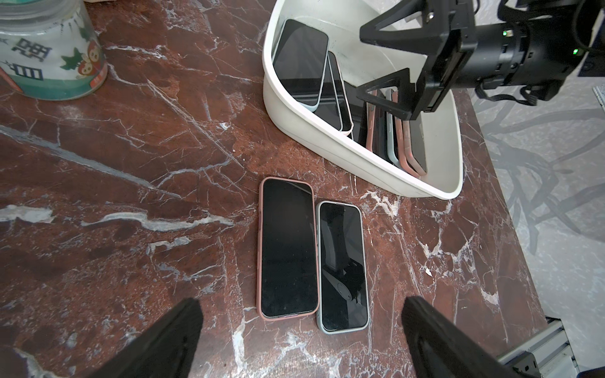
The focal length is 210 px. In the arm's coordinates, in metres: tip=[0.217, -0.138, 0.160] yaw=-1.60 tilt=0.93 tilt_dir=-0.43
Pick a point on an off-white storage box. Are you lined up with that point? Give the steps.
Off-white storage box: pixel (327, 143)
Where the gripper would land if lowered vertically: (234, 288)
Gap right in the image ≈ 0.086 m
Gap up in the image ≈ 0.157 m
Image right, in the arm's axes = (cos(yaw), sin(yaw)) = (cos(-1.60), sin(-1.60)) = (-0.029, -1.000)
Image up, in the arm's axes = (-sin(yaw), cos(yaw)) = (1.000, -0.029)
Move = gap right × image right + gap up × image up = 0.086 × (-0.029, -1.000) + 0.157 × (1.000, -0.029) = (0.155, -0.091) m
New position = tip + move = (0.217, -0.138) + (0.155, -0.091) = (0.372, -0.229) m
Distance to move = √(0.155² + (-0.091)²) = 0.180 m
Lined up (within 0.02 m)? 0.180 ≥ 0.02, so no
